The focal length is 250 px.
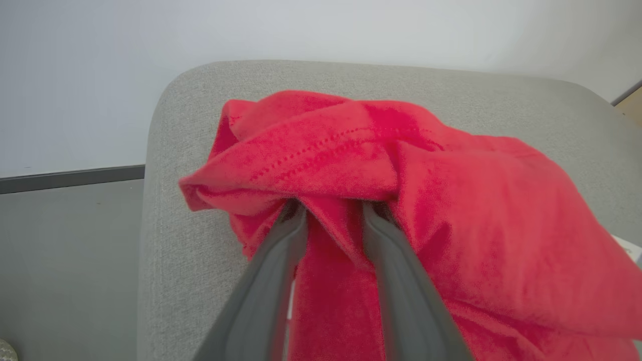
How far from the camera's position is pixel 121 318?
1.296 feet

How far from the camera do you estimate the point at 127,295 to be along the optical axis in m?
0.417

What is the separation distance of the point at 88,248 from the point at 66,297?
8.6 centimetres

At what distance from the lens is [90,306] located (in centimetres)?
39.5

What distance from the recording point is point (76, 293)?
15.82 inches

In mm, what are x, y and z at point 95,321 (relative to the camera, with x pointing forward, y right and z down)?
(383, -371, 231)

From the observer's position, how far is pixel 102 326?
15.06 inches

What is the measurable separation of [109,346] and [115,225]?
0.708 feet

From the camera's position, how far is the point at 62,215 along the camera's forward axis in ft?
1.507

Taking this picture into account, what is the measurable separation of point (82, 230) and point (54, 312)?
5.79 inches

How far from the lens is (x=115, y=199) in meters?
0.500

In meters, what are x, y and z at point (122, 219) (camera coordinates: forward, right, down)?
(0.485, -0.399, 0.079)

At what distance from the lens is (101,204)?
1.601ft

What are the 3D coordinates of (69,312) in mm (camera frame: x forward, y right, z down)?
(383, -417, 218)

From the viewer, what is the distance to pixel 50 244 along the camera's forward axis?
43.2 centimetres

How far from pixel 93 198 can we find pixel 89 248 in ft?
0.347
